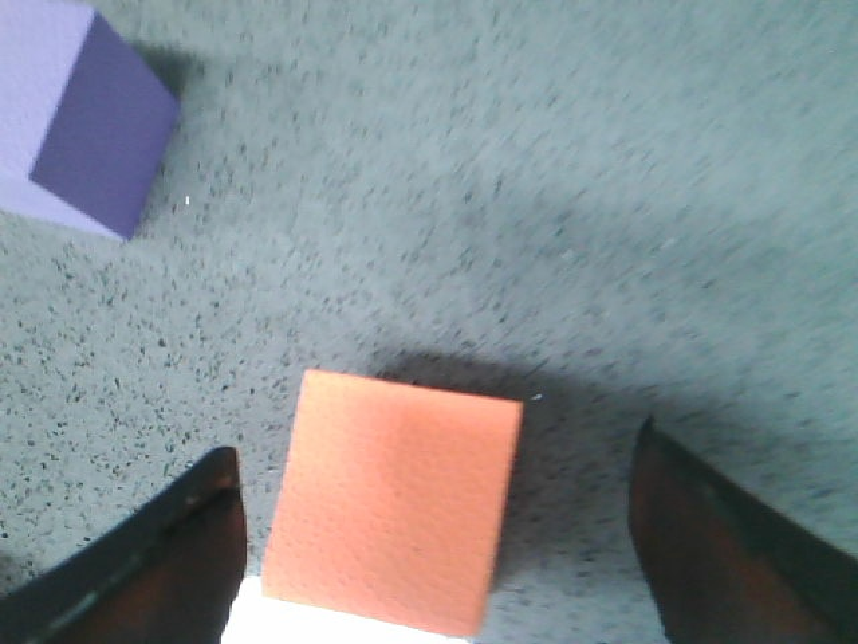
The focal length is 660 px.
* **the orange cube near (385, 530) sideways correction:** 1.3 cm left
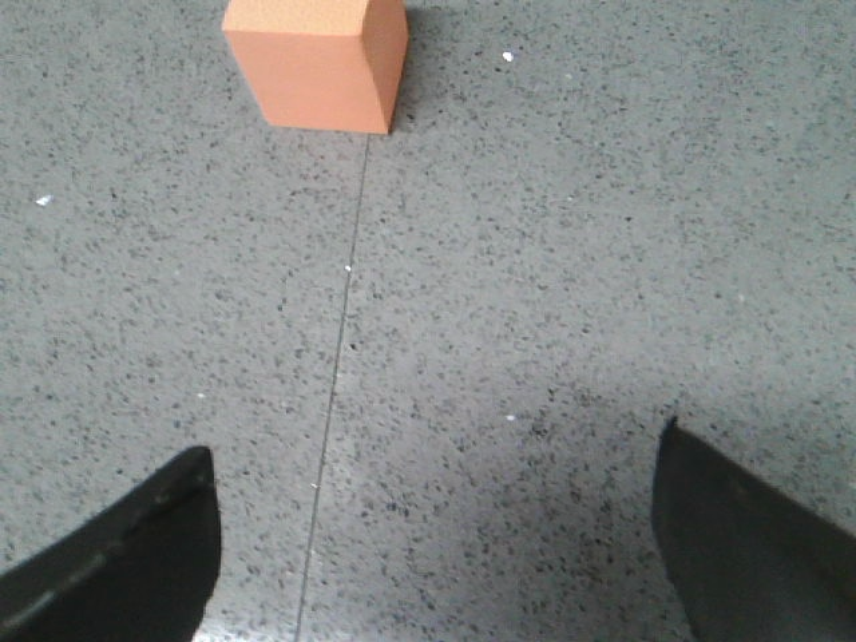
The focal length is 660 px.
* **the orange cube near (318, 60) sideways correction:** 4.8 cm left
